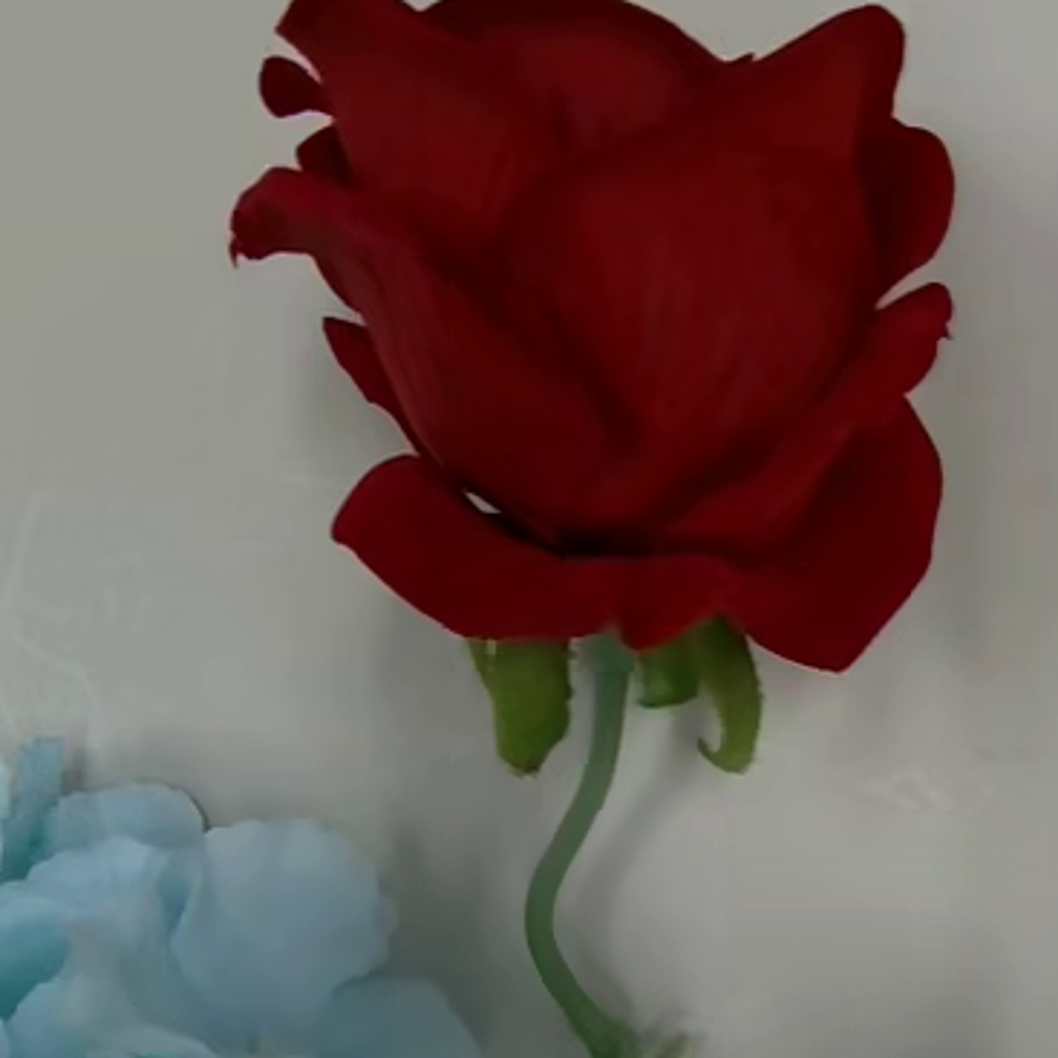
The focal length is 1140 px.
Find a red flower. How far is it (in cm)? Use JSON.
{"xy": [615, 315], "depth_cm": 11.2}
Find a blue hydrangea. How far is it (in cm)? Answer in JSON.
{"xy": [260, 1013], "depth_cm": 15.1}
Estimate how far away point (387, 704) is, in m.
0.177
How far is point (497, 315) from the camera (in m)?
0.112
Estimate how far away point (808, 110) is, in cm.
11.3
